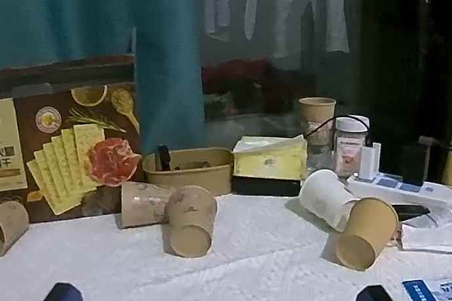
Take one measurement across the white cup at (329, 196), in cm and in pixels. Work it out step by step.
True size ≈ 6.1 cm
Opposite edges: (316, 214), (341, 181)
Size in the image = sqrt((341 - 316)^2 + (214 - 181)^2) = 41 px
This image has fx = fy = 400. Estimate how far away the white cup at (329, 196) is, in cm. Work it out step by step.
Distance from the camera = focal length * true size / size in the image = 400 * 6.1 / 41 = 59.5 cm
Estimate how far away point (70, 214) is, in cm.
64.8
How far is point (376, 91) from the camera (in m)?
1.259
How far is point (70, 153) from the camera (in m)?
0.616
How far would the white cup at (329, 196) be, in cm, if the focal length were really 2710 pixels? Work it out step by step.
Distance from the camera = focal length * true size / size in the image = 2710 * 6.1 / 41 = 403.2 cm
